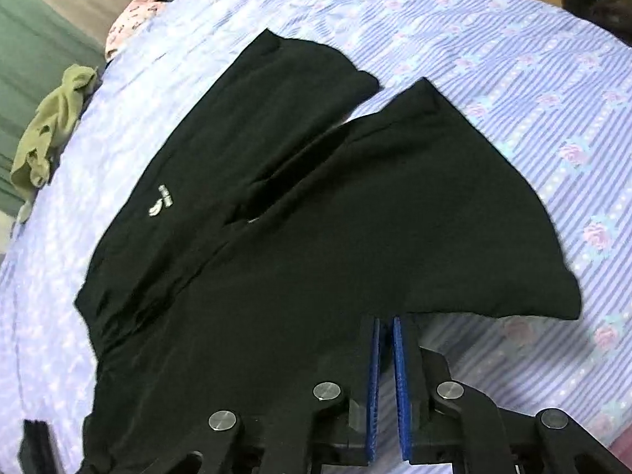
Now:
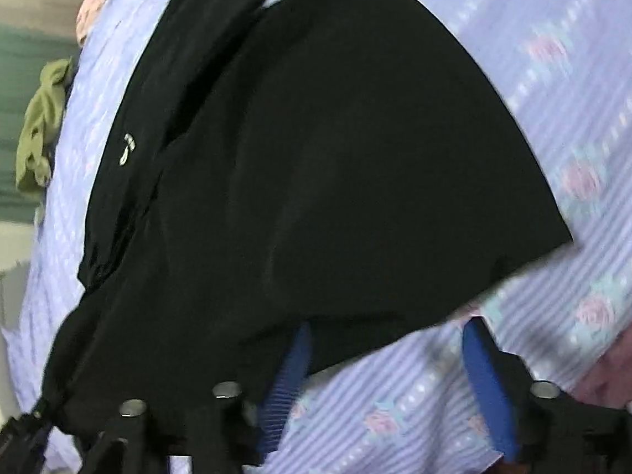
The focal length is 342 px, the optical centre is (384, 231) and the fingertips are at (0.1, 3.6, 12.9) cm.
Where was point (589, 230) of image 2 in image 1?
[605, 369]
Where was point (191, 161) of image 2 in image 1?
[257, 249]
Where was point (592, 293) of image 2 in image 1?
[601, 412]
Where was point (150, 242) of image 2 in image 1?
[195, 314]
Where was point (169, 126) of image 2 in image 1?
[237, 207]
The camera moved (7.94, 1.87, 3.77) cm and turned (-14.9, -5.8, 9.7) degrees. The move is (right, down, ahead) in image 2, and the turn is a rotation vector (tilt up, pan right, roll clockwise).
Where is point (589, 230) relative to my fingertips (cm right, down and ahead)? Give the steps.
In image 1: (605, 369)
Lens distortion: too large to triangulate
Estimated depth ≈ 13.7 cm
Right of the camera ≈ 9.4 cm
Down from the camera ≈ -0.1 cm
From the fingertips = (right, down, depth) − fingertips = (9.4, -0.1, 13.7) − (0.1, 3.6, 12.9) = (9.3, -3.7, 0.8) cm
If I closed now, would that point be between the fingertips? no
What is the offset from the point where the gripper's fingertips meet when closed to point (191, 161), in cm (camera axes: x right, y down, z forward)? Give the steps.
In image 1: (257, 249)
Lens distortion: too large to triangulate
Estimated depth ≈ 24.8 cm
Right of the camera ≈ -16.2 cm
Down from the camera ≈ -5.9 cm
From the fingertips = (right, down, depth) − fingertips = (-16.2, -5.9, 24.8) − (0.1, 3.6, 12.9) = (-16.3, -9.5, 11.9) cm
If I closed now, would that point be between the fingertips? no
